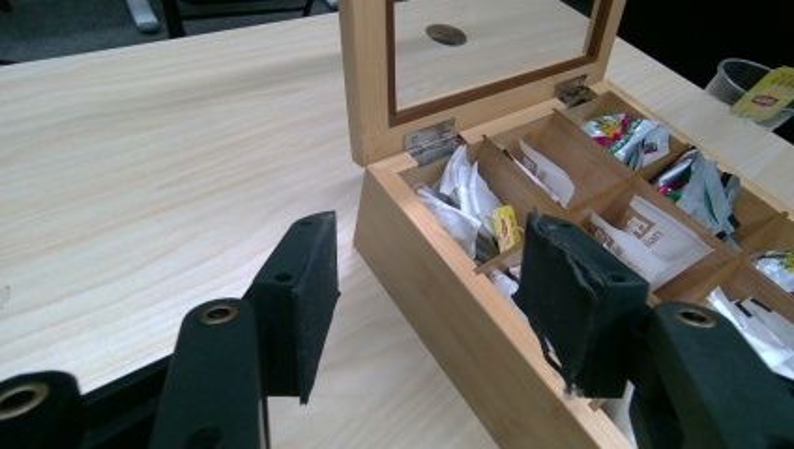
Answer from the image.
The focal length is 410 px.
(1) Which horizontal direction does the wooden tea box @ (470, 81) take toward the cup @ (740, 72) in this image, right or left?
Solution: right
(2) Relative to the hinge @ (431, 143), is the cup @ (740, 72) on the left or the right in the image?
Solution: right
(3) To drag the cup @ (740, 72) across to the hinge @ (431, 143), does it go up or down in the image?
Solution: down
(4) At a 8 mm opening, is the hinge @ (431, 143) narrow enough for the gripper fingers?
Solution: Nope.
